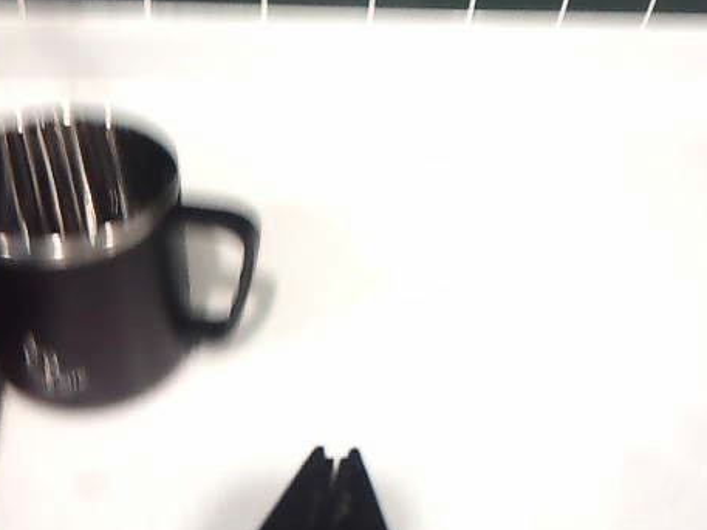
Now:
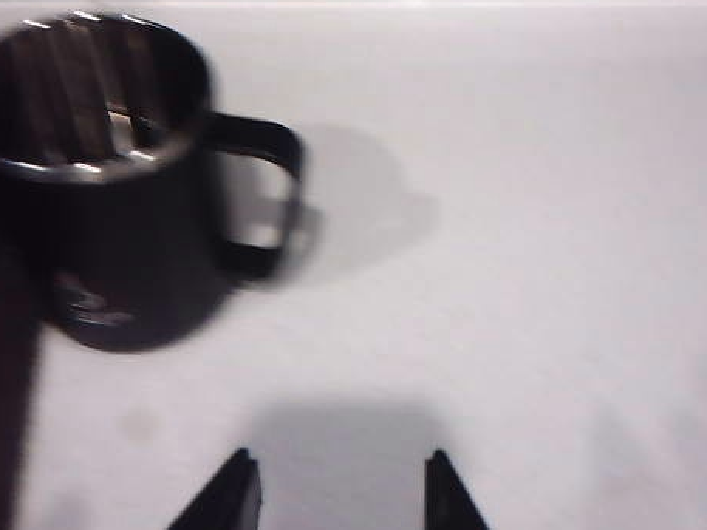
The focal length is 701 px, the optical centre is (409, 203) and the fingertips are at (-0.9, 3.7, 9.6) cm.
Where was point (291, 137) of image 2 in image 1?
[246, 215]
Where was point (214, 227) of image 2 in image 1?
[172, 297]
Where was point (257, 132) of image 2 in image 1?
[215, 215]
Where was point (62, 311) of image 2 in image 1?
[23, 376]
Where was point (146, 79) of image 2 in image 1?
[111, 171]
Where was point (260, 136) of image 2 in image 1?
[218, 217]
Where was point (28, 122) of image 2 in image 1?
[3, 211]
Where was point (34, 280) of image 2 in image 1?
out of view
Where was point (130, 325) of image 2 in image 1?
[86, 388]
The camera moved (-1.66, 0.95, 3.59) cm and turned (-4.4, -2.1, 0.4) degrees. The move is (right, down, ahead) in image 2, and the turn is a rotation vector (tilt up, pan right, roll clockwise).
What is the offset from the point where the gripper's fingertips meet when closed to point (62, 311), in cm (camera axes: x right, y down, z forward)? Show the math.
Match in image 1: (23, 376)
Lens distortion: small, but there's too little parallax to triangulate reliably
Estimated depth ≈ 27.4 cm
Right of the camera ≈ -13.4 cm
Down from the camera ≈ 4.2 cm
Offset = (right, down, depth) − fingertips = (-13.4, 4.2, 27.4) − (-0.9, 3.7, 9.6) = (-12.5, 0.5, 17.8) cm
Would closing now pinch that exact spot? no
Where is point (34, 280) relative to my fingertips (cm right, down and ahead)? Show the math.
Match in image 1: out of view, so can't triangulate
Estimated depth ≈ 26.5 cm
Right of the camera ≈ -14.0 cm
Down from the camera ≈ 2.9 cm
Offset = (right, down, depth) − fingertips = (-14.0, 2.9, 26.5) − (-0.9, 3.7, 9.6) = (-13.1, -0.8, 16.9) cm
Would closing now pinch that exact spot? no
